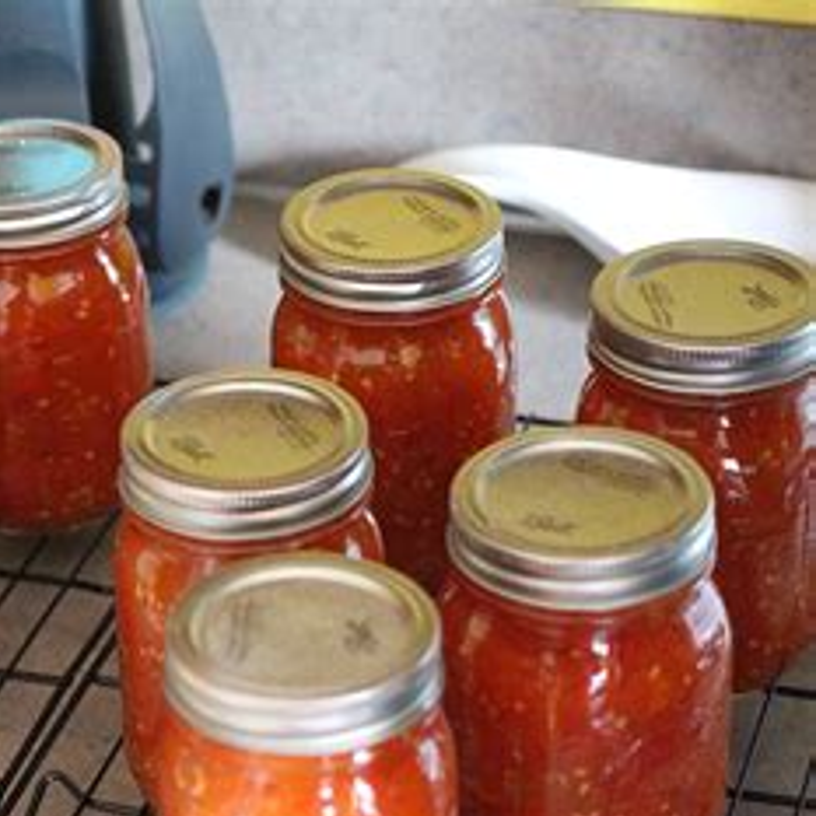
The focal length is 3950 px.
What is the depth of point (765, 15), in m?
1.386
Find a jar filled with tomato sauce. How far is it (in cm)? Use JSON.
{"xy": [306, 814], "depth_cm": 105.2}
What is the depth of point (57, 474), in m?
1.327
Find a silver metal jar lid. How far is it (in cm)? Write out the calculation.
Location: (302, 656)
Opposite edges: (166, 660), (439, 649)
Size in pixels = √((439 - 166)² + (660 - 649)²) = 273 px
Physical size ≈ 7.3 cm
Distance = focal length × physical size / size in pixels = 3950 × 7.3 / 273 = 105.6 cm
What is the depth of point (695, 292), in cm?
118.8
